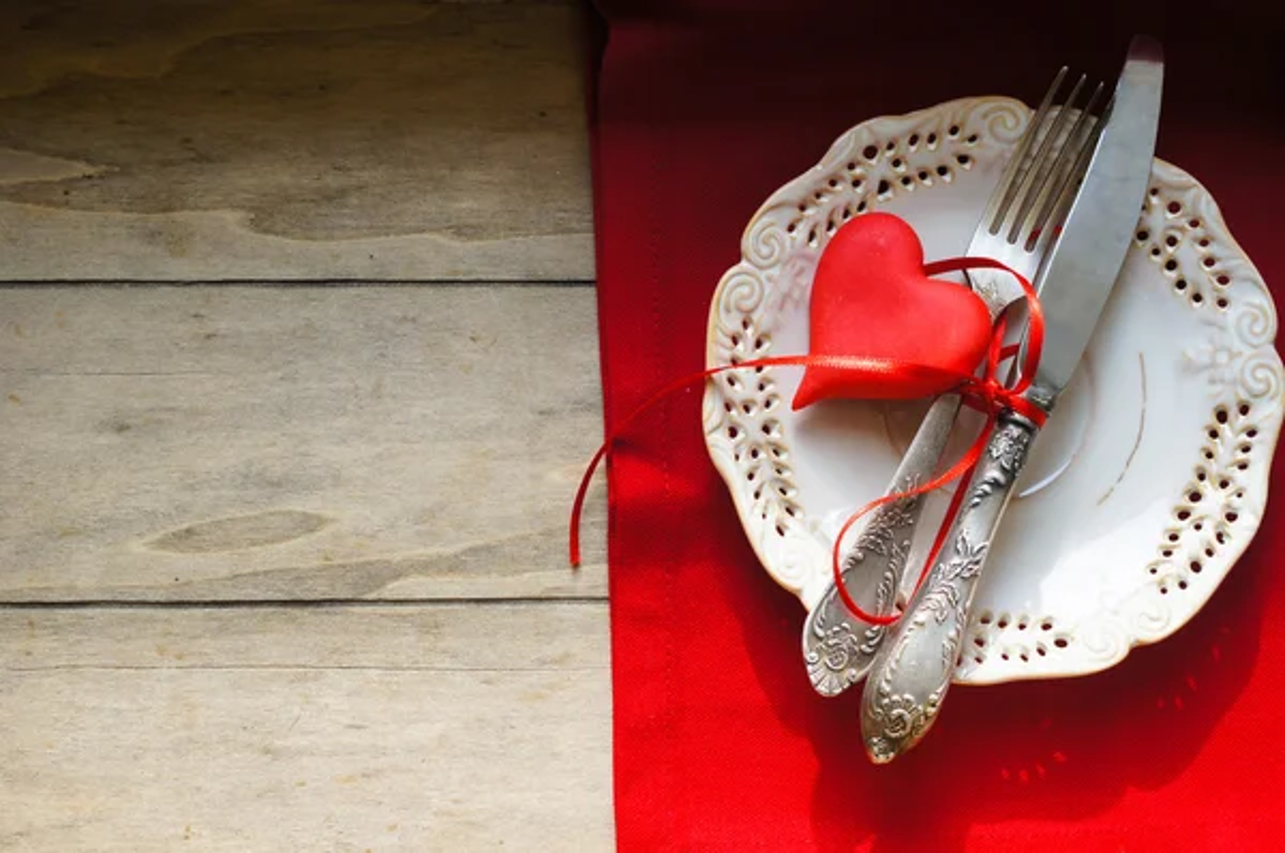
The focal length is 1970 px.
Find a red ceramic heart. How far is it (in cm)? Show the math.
Pixel: (887, 316)
Edge pixels: (829, 243), (947, 388)
Span in pixels = √((947 - 829)² + (388 - 243)²) = 187 px
Real span ≈ 5.7 cm
Depth = focal length × real span / span in pixels = 1970 × 5.7 / 187 = 60.0 cm
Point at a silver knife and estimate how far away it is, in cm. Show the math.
Pixel: (1009, 442)
Edge pixels: (881, 757), (1157, 43)
Span in pixels = √((1157 - 881)² + (757 - 43)²) = 765 px
Real span ≈ 23.4 cm
Depth = focal length × real span / span in pixels = 1970 × 23.4 / 765 = 60.3 cm
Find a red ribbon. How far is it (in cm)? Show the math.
Pixel: (892, 369)
Edge pixels: (570, 524), (1041, 352)
Span in pixels = √((1041 - 570)² + (524 - 352)²) = 501 px
Real span ≈ 15.3 cm
Depth = focal length × real span / span in pixels = 1970 × 15.3 / 501 = 60.2 cm
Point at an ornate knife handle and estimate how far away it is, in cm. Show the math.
Pixel: (939, 605)
Edge pixels: (874, 759), (1020, 416)
Span in pixels = √((1020 - 874)² + (759 - 416)²) = 373 px
Real span ≈ 11.3 cm
Depth = focal length × real span / span in pixels = 1970 × 11.3 / 373 = 59.7 cm
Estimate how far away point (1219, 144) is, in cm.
64.7
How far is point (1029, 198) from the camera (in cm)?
61.2
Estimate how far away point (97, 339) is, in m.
0.64
